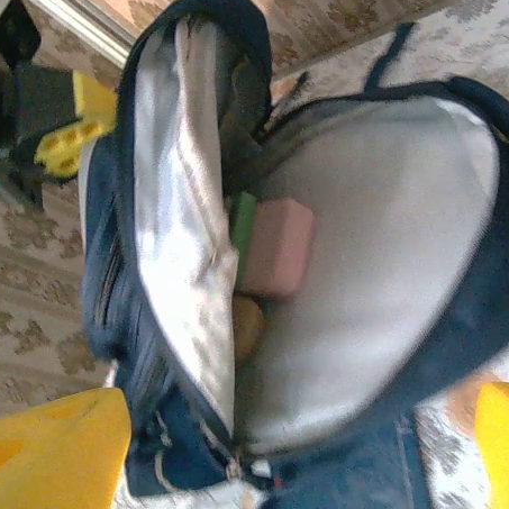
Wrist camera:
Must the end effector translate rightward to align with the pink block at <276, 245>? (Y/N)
N
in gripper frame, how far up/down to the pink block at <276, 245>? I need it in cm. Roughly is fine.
down 7 cm
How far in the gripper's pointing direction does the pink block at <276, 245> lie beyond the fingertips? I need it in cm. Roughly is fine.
about 22 cm
